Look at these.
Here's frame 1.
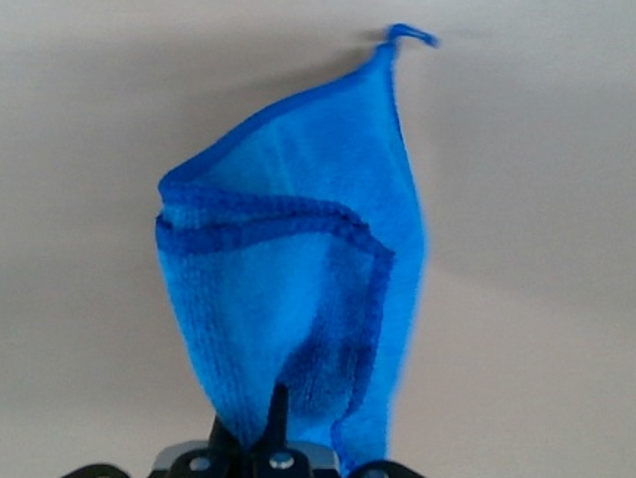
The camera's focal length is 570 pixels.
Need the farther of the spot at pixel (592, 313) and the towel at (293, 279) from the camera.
The spot at pixel (592, 313)
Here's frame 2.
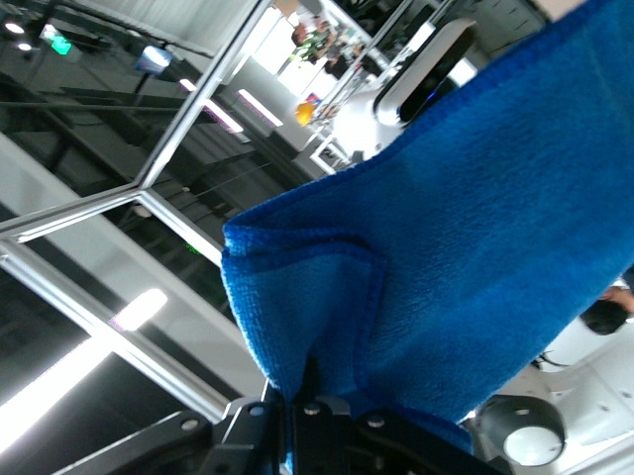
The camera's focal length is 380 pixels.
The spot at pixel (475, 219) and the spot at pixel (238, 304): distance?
95 mm
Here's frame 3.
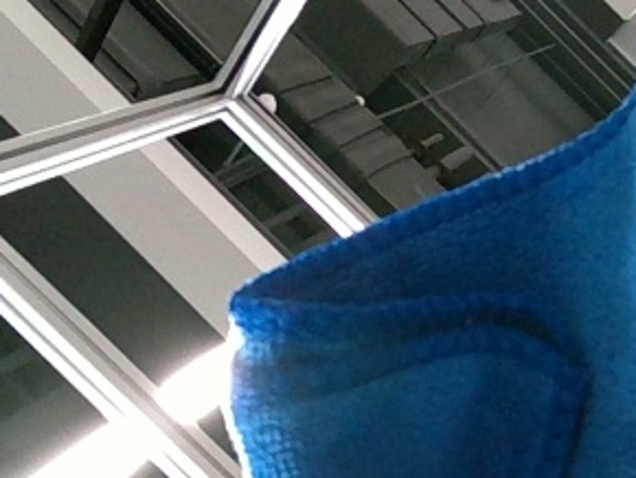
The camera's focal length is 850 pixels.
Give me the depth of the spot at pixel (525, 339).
134 mm
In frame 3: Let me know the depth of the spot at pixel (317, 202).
1206 mm
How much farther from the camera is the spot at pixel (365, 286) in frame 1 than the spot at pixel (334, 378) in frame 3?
94 mm
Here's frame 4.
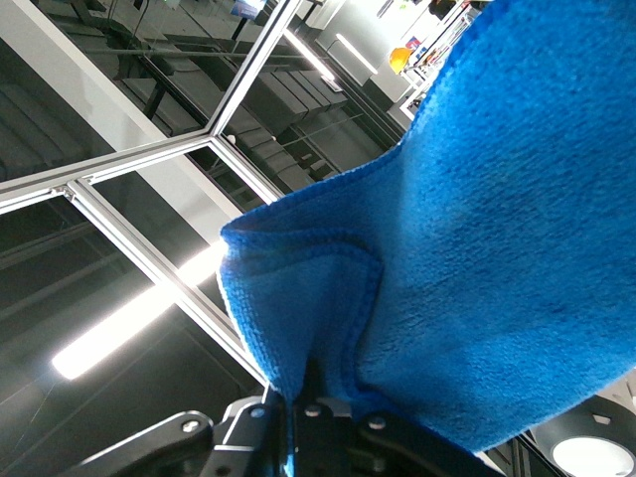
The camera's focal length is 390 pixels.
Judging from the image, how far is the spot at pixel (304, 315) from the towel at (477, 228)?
66 mm
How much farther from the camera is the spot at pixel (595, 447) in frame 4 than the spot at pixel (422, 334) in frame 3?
211 mm
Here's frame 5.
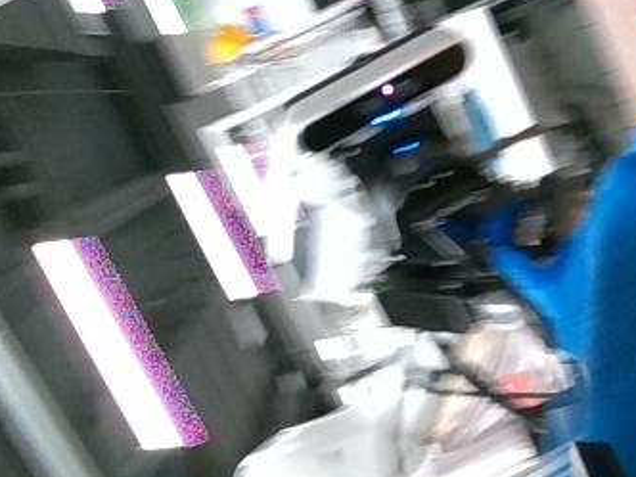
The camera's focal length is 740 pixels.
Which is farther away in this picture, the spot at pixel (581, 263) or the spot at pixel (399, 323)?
The spot at pixel (399, 323)
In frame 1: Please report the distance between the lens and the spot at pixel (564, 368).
383 mm
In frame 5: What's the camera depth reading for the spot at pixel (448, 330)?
369 mm
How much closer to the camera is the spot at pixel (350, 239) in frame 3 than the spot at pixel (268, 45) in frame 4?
889 mm
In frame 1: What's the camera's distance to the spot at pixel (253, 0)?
320 mm
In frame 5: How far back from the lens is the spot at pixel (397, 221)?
367 mm
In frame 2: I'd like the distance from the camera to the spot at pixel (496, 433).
389 mm
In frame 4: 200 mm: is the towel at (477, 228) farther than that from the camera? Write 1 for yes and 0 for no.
0
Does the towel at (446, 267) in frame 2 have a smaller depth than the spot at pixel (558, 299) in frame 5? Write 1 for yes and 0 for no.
1
